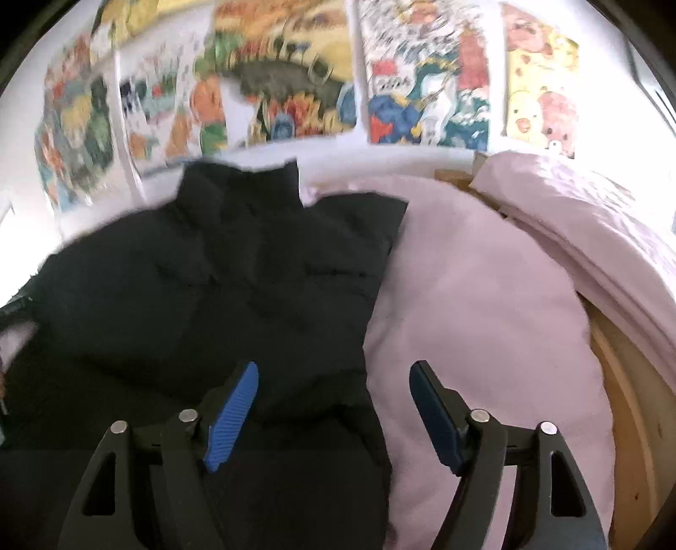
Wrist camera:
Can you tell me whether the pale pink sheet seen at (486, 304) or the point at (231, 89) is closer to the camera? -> pale pink sheet seen at (486, 304)
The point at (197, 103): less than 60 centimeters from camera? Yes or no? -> yes
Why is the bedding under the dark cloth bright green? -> It isn't green; it's pale pink.
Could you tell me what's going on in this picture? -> A gripper with two dark fingers is held over a bed where a black piece of fabric, possibly a garment, is spread out, with colorful pictures on the wall behind.
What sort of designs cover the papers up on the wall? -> They are covered in colorful, cartoon-style illustrations of characters.
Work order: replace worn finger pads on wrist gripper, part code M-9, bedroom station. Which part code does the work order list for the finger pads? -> M-9
